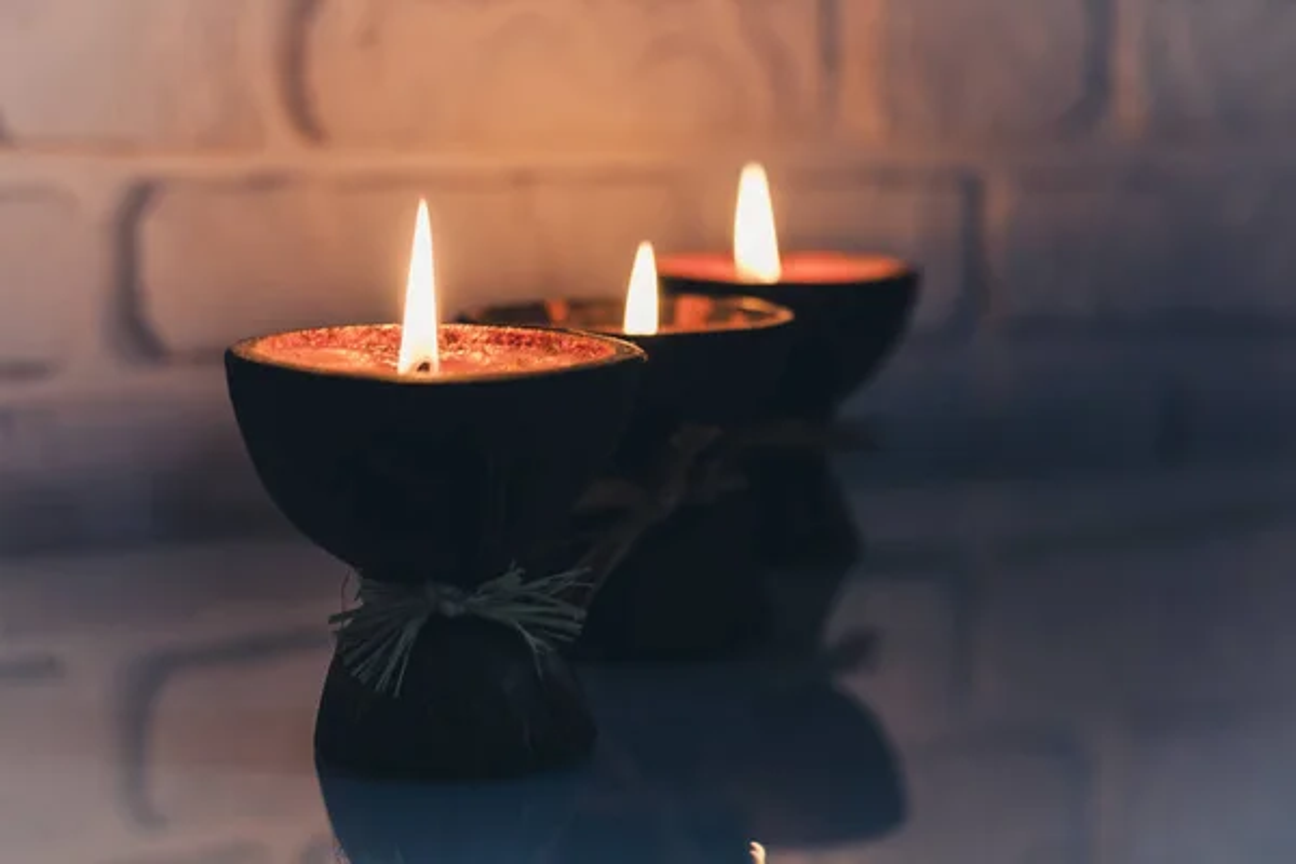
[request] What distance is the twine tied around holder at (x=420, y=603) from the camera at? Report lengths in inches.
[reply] Around 30.8 inches
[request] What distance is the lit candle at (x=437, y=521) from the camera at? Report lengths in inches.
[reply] Around 29.8 inches
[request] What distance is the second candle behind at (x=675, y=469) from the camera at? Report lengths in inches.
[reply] Around 34.6 inches
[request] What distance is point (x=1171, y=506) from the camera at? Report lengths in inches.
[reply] Around 43.9 inches
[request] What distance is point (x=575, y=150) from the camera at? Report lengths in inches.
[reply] Around 42.9 inches
